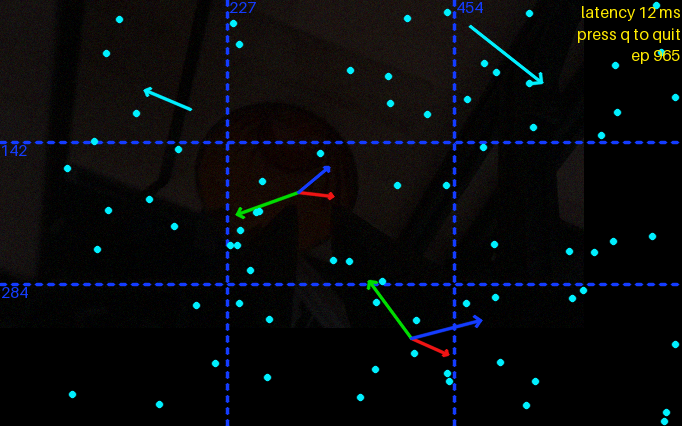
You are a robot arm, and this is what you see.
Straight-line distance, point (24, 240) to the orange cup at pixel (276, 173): 0.169 m.
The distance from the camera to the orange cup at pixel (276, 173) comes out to 0.258 m.
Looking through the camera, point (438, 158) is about 0.259 m away.
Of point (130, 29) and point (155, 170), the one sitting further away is point (155, 170).
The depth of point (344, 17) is 0.229 m.
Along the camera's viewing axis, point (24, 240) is 0.155 m out.
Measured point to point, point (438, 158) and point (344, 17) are 0.144 m apart.
